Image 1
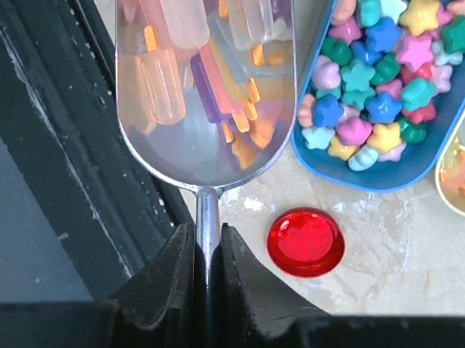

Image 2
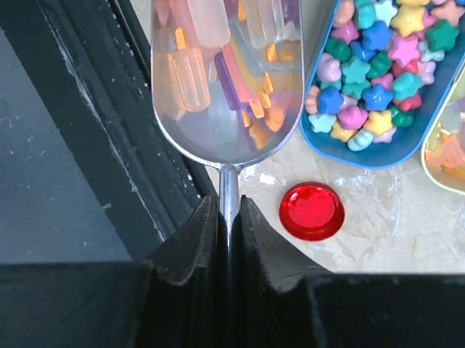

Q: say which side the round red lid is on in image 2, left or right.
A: Right
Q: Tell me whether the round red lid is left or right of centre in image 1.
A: Right
